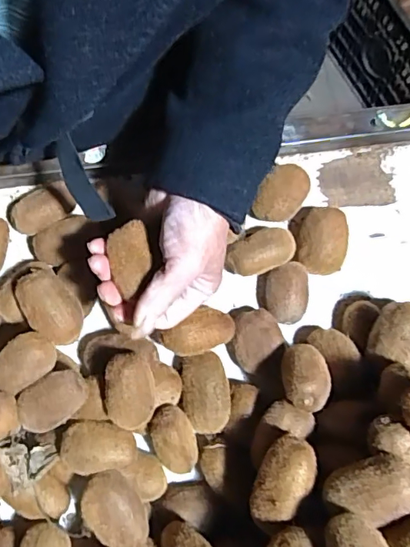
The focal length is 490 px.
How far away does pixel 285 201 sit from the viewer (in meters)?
0.502

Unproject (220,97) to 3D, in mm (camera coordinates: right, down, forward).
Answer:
(8, -125, 351)

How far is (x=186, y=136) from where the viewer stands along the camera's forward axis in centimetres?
35.6

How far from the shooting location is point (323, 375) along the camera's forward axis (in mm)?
429

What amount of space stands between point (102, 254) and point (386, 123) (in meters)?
0.341

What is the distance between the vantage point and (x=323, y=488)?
0.379 metres

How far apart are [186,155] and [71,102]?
0.407 ft

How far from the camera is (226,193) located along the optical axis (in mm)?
357

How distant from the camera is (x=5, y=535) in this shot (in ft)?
1.345

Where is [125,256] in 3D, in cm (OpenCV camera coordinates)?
(-6.4, -1.3, 36.9)

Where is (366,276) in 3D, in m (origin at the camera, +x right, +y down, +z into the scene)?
(0.166, 0.003, 0.555)

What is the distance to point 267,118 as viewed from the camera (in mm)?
366

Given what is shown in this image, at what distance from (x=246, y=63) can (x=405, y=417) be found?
279mm

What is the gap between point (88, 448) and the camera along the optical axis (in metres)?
0.400

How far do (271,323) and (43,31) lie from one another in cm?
34.1

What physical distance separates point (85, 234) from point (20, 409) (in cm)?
17.4

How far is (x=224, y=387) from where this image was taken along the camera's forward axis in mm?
456

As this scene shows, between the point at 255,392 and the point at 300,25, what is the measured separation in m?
0.303
